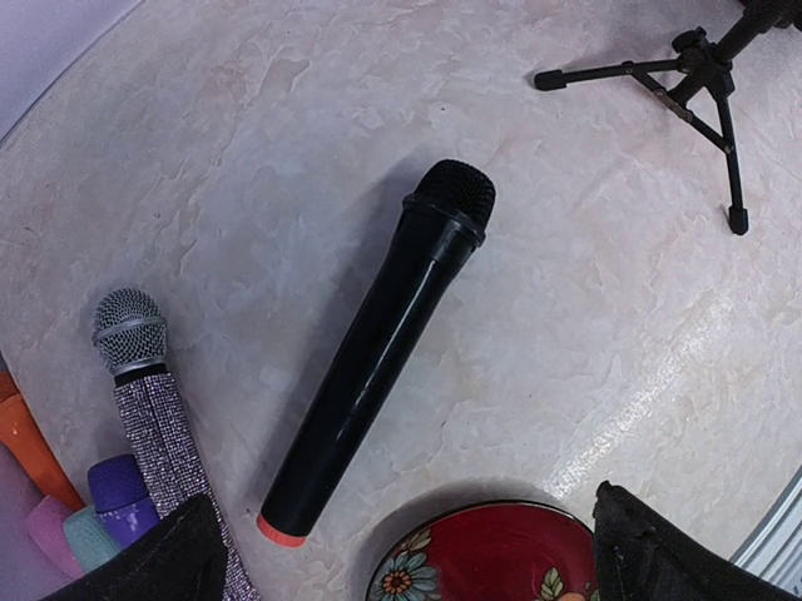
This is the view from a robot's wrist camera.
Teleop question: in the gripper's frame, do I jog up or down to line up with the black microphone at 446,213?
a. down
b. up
b.
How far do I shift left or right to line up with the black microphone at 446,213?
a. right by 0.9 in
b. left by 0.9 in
a.
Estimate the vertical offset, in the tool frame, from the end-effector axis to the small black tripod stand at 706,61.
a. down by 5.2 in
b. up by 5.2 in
b.
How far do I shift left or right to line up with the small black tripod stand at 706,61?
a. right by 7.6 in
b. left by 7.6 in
a.
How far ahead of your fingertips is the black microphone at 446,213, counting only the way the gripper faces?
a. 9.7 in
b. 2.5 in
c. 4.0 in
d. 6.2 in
d.
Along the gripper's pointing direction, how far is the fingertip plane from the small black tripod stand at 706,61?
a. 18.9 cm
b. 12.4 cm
a.
